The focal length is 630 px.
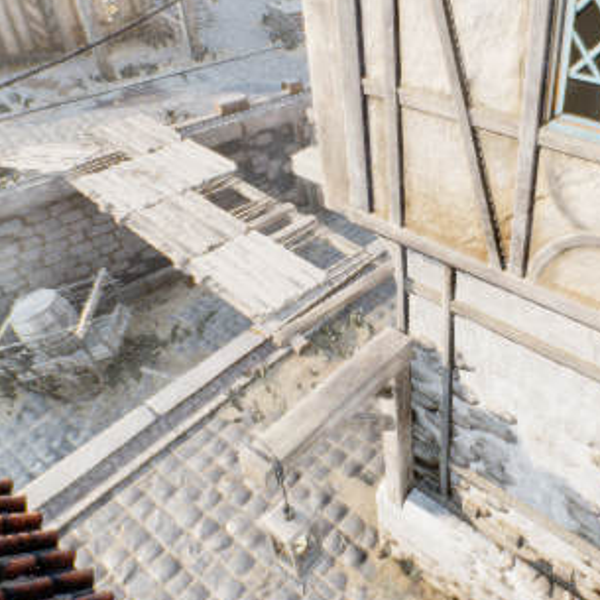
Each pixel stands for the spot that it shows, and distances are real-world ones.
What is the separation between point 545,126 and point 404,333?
2.40 meters

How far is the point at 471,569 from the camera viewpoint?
18.7 feet

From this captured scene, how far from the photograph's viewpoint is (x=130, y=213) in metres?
12.3

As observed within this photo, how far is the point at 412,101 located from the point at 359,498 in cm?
514

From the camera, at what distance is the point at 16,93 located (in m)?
18.0

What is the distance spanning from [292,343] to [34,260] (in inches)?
313

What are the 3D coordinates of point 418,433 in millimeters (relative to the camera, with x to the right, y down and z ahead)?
(1091, 1184, 5702)

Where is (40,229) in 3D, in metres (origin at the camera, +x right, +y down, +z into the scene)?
(-5.33, -1.60, 14.63)

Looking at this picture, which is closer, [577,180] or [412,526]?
[577,180]

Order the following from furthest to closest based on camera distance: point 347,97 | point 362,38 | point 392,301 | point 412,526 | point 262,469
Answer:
point 392,301, point 412,526, point 262,469, point 347,97, point 362,38

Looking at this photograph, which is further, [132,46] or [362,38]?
[132,46]

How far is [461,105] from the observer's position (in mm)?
3168

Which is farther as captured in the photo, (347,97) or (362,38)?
(347,97)

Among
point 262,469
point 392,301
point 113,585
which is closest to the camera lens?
point 262,469

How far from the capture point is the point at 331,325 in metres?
9.59

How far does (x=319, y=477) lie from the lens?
764cm

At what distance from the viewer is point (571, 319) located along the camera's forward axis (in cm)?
336

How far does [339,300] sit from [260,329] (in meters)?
1.23

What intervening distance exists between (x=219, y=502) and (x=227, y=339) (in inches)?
284

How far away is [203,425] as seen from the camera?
27.9 feet

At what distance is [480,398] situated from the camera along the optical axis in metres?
4.75

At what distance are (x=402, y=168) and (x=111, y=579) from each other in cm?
550

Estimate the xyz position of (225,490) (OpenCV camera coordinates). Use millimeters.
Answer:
(-760, 2123, 7723)
